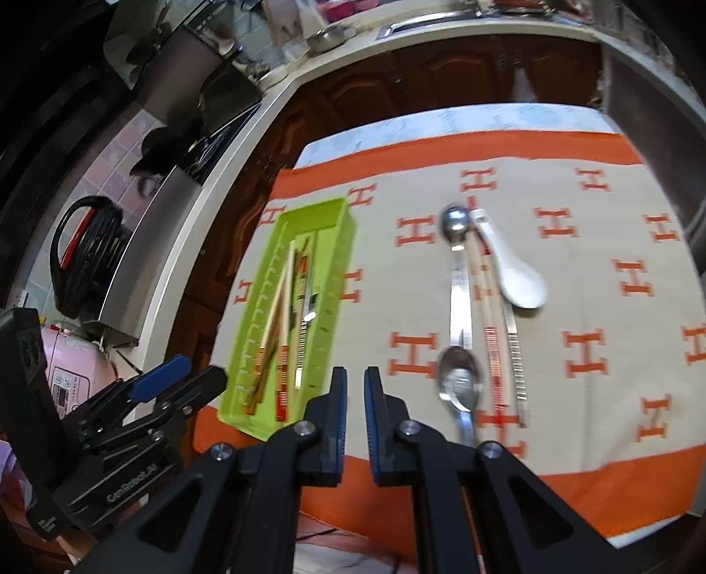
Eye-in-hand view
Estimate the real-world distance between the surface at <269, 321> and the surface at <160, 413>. 0.24 m
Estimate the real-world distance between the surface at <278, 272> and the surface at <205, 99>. 0.64 m
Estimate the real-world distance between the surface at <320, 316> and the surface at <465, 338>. 0.15 m
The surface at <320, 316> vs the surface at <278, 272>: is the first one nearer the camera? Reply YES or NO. YES
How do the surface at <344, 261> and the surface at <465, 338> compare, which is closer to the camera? The surface at <465, 338>
